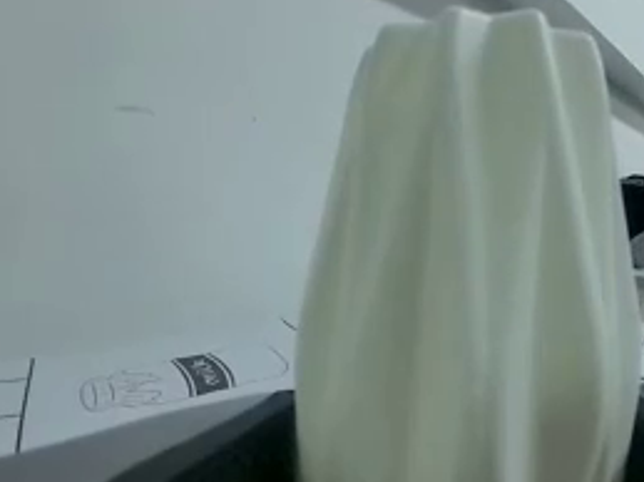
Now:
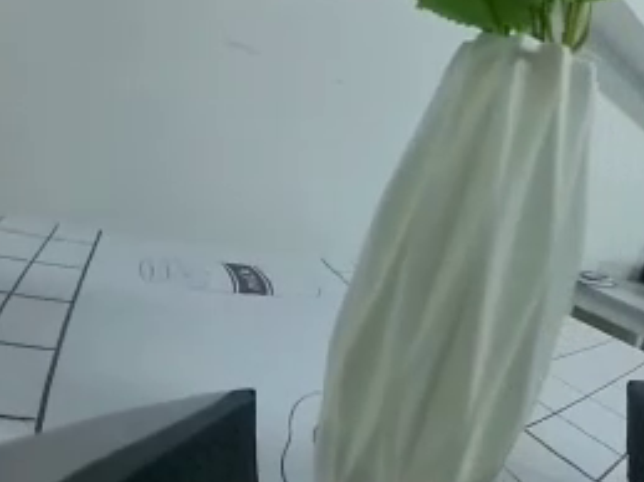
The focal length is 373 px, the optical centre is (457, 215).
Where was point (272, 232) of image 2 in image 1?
[220, 302]
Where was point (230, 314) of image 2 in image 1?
hidden
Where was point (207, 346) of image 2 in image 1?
hidden
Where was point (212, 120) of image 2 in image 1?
[121, 199]
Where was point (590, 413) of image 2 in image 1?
hidden
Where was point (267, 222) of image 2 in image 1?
[211, 293]
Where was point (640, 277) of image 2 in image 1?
hidden
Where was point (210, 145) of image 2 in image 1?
[126, 227]
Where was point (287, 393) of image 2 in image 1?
out of view
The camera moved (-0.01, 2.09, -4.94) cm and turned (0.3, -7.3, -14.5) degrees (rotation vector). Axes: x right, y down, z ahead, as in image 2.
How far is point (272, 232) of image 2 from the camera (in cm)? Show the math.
Match in image 1: (220, 302)
Lens distortion: too large to triangulate
Estimated depth ≈ 60.2 cm
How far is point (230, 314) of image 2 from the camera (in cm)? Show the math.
Match in image 1: hidden, so can't triangulate
Estimated depth ≈ 30.3 cm
